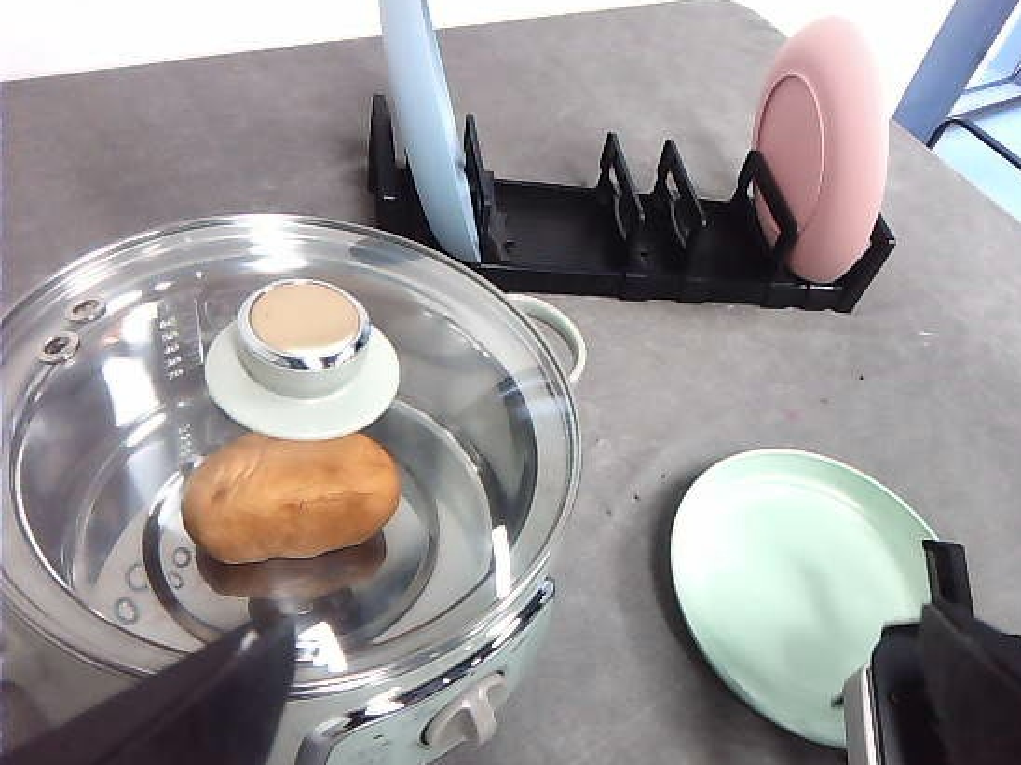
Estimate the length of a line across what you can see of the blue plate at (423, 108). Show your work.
Actual size ≈ 3.7 cm
Edge pixels: (394, 128), (454, 114)
Size in pixels = √((454 - 394)² + (128 - 114)²) = 62 px
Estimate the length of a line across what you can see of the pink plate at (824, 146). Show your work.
Actual size ≈ 19.7 cm
Edge pixels: (820, 19), (820, 283)
Size in pixels = 283 - 19 = 264 px
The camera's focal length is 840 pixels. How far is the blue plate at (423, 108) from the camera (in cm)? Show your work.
Depth = focal length · actual size / size in pixels = 840 · 3.7 / 62 = 50.1 cm
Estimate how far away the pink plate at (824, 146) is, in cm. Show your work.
Depth = focal length · actual size / size in pixels = 840 · 19.7 / 264 = 62.7 cm
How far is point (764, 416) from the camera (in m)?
0.644
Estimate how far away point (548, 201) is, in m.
0.721
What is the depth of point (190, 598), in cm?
39.8
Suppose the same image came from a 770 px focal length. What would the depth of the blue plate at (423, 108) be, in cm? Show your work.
Depth = focal length · actual size / size in pixels = 770 · 3.7 / 62 = 46.0 cm
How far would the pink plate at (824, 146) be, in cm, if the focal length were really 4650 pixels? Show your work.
Depth = focal length · actual size / size in pixels = 4650 · 19.7 / 264 = 347.0 cm
